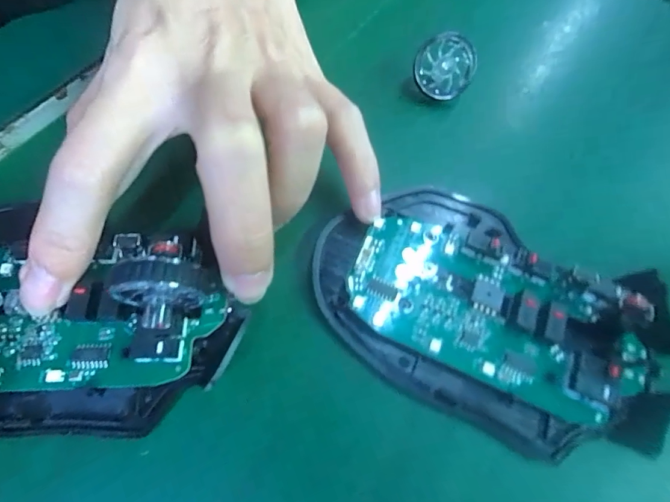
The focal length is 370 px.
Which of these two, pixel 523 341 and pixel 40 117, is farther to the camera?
pixel 40 117

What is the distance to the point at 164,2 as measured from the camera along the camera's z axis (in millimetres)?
113

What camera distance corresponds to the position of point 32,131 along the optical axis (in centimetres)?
15.3

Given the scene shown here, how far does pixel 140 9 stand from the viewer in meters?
0.113

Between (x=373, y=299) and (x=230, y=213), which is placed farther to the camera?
(x=373, y=299)

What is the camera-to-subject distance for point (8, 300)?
4.45 inches

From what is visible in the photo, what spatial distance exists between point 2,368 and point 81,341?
2.2cm

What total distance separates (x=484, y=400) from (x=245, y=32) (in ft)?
0.458

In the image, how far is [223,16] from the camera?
0.118 m

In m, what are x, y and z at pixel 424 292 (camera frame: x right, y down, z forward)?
(0.030, 0.014, 0.123)

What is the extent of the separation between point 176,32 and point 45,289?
85 millimetres

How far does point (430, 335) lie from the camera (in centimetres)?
11.6

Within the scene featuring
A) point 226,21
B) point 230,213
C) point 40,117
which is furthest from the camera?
point 40,117

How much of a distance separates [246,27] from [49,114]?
10.0 cm

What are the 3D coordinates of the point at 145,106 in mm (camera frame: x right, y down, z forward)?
(-55, -42, 107)

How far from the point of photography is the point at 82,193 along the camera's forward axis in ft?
0.327

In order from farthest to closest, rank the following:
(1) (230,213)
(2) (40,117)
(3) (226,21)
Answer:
(2) (40,117) > (3) (226,21) > (1) (230,213)

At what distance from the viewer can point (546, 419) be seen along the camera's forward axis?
11.3cm

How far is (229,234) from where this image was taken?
3.85 inches

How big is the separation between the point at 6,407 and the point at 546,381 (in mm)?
162

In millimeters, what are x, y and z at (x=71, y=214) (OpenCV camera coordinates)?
(-73, -10, 101)

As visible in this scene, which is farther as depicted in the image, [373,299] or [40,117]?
[40,117]

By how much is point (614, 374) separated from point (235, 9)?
0.536ft
